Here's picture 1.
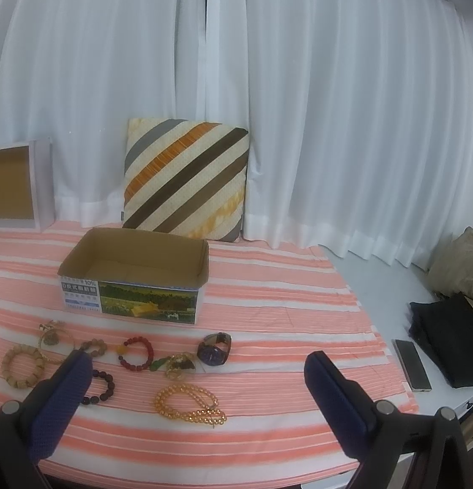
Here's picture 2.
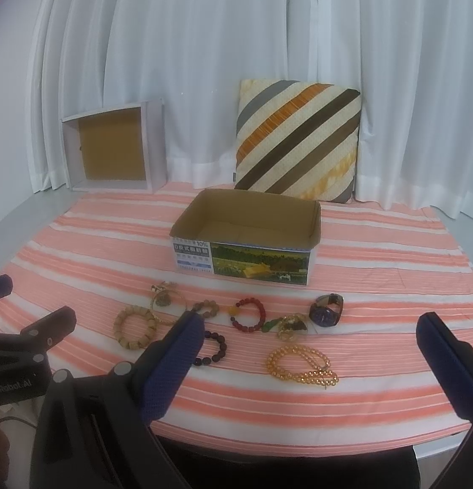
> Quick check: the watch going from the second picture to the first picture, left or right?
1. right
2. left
2.
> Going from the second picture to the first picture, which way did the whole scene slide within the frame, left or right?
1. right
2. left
2.
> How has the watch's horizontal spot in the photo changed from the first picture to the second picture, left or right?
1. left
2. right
2.
